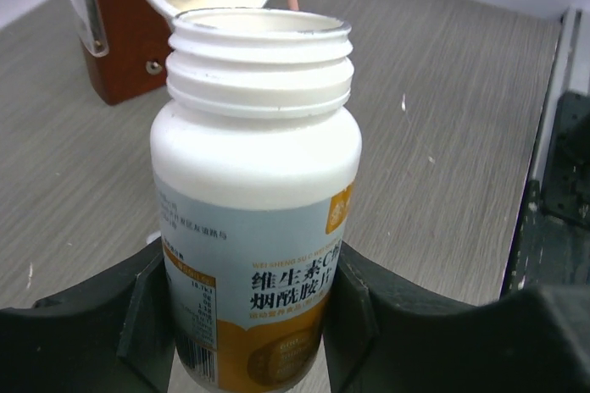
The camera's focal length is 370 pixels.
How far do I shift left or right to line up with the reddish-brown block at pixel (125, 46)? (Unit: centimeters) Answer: left 14.0
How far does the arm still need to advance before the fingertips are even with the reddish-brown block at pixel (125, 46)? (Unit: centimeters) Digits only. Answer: 29.8
